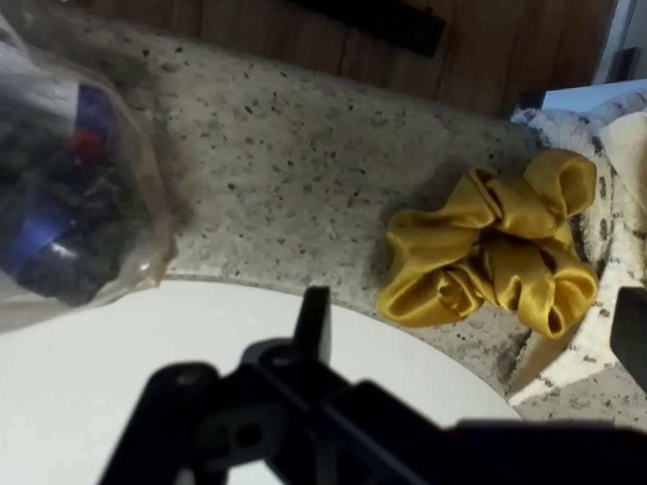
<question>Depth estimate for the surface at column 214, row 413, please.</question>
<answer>roughly 10.7 centimeters</answer>
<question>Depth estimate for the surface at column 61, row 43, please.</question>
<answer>roughly 19.7 centimeters</answer>
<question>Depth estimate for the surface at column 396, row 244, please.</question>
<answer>roughly 21.8 centimeters</answer>
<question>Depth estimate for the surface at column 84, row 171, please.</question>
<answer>roughly 18.6 centimeters</answer>
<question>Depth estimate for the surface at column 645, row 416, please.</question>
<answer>roughly 26.9 centimeters</answer>
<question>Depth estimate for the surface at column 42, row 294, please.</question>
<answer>roughly 18.0 centimeters</answer>
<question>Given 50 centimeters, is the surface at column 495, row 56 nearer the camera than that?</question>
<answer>no</answer>
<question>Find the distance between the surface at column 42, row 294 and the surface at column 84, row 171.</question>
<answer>roughly 4.3 centimeters</answer>
